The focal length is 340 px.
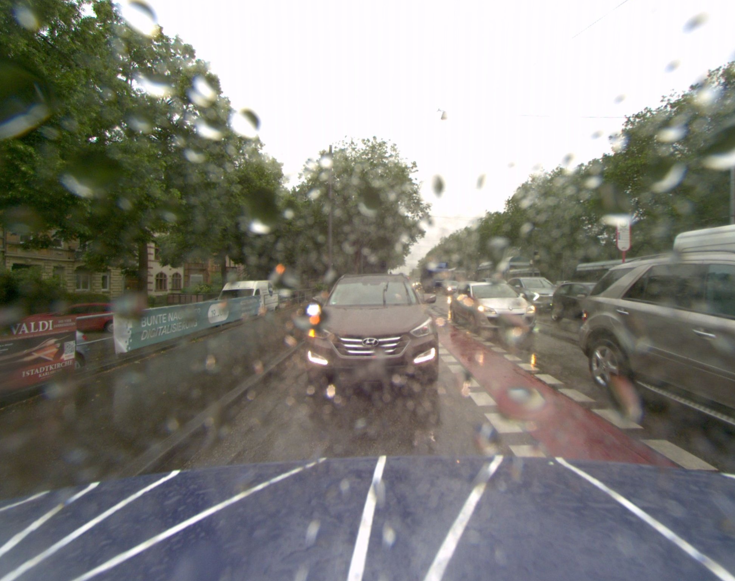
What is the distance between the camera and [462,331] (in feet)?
36.0

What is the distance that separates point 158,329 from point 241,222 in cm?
2411

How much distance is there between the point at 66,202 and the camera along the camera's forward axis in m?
8.42

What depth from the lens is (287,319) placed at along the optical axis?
45.5ft

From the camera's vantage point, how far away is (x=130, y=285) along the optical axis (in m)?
38.5

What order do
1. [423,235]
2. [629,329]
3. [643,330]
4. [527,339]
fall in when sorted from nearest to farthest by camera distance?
[643,330] → [629,329] → [527,339] → [423,235]

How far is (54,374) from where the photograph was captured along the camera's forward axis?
5.04 meters

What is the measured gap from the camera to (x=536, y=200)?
6103 centimetres

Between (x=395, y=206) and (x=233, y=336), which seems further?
(x=395, y=206)

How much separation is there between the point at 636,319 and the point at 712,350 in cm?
101

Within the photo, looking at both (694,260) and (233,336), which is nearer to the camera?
(694,260)

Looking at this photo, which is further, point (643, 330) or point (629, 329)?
point (629, 329)

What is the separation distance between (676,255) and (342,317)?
6.98m

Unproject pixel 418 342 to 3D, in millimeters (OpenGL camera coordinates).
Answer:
(695, -705, -4654)

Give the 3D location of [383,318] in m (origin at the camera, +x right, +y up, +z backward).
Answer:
(0.25, -0.42, -5.16)

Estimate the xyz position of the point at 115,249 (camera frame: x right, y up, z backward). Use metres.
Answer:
(-8.82, 1.44, -12.52)

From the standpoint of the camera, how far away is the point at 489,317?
922 cm

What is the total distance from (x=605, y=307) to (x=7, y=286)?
26030 mm

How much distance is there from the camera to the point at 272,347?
8.36m

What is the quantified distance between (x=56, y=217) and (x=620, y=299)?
488 inches

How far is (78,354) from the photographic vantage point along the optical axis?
5.39m

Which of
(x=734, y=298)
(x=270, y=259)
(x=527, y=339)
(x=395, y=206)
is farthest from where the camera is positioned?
(x=270, y=259)

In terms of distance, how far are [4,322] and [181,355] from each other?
18.3m
